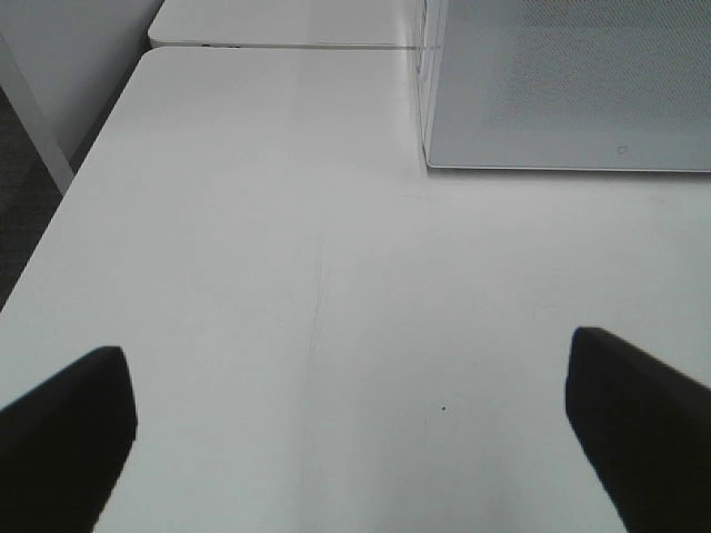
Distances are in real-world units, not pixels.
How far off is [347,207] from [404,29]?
1.145 ft

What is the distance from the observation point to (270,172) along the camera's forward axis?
0.56 metres

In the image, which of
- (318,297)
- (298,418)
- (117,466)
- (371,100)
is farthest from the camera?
(371,100)

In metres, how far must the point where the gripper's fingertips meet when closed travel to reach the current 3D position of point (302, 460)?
0.27

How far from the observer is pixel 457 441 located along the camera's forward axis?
37.0 cm

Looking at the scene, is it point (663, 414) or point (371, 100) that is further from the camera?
point (371, 100)

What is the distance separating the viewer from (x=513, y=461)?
36.0cm

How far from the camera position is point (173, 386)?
39.9 centimetres

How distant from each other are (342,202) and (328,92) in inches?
7.42

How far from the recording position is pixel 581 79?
461mm

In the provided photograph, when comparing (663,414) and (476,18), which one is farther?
(476,18)

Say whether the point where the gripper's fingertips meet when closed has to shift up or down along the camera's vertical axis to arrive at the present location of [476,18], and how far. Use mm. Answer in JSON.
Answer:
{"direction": "up", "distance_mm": 202}

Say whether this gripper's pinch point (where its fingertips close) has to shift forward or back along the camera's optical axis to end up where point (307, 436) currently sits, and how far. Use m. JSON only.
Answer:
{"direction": "forward", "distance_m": 0.252}

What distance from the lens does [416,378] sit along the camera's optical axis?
0.40m

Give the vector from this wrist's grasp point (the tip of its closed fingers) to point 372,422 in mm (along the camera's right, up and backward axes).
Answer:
(13, -92, -258)

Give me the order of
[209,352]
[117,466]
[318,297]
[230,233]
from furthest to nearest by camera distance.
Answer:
[230,233]
[318,297]
[209,352]
[117,466]

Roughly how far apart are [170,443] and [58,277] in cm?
19.2

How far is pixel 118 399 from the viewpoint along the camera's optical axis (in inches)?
4.48

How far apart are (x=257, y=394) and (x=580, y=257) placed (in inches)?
11.59

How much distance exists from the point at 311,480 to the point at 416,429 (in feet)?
0.25

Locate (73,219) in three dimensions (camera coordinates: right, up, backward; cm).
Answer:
(-26.0, 2.2, -51.5)

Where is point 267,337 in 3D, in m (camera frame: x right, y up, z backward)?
(-0.067, -0.073, -0.425)

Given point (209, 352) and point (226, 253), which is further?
point (226, 253)

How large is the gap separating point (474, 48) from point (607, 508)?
1.107 feet

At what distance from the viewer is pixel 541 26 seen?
42.9cm

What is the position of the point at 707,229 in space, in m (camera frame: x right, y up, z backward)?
(0.318, 0.012, -0.498)

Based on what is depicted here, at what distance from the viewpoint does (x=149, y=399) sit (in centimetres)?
39.2
